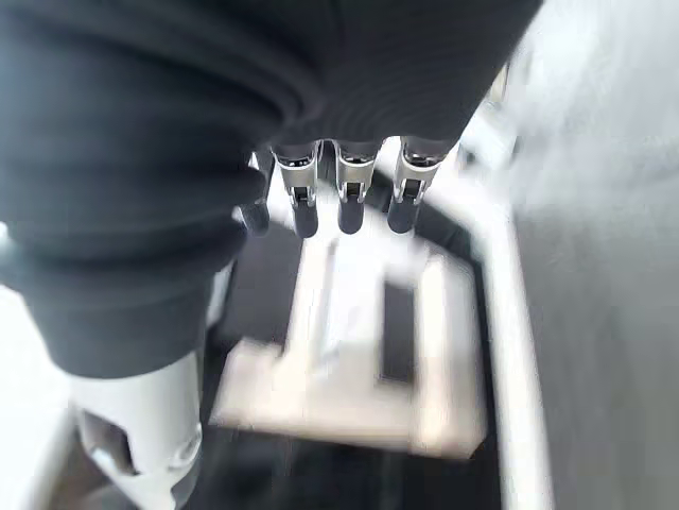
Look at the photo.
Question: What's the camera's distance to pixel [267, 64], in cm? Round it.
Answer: 5 centimetres.

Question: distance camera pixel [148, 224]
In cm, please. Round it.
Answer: 5 centimetres.

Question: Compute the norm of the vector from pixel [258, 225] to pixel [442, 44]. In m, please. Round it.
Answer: 0.13 metres.

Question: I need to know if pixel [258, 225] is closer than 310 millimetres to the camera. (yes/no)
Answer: Yes.

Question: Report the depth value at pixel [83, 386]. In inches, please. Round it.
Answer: 3 inches.

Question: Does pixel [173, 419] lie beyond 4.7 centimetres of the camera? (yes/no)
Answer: Yes.

